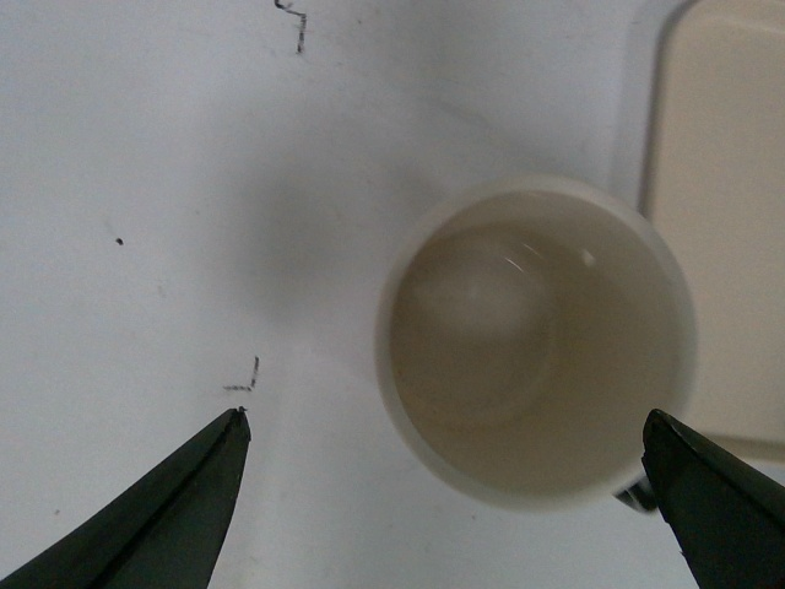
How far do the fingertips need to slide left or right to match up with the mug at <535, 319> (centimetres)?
Right 5.6 centimetres

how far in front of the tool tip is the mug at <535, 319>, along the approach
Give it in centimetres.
11.0 centimetres

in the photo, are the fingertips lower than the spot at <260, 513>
No

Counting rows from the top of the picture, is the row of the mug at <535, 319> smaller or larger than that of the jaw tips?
Smaller

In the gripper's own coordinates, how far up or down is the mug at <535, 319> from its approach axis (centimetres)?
Down 4.8 centimetres

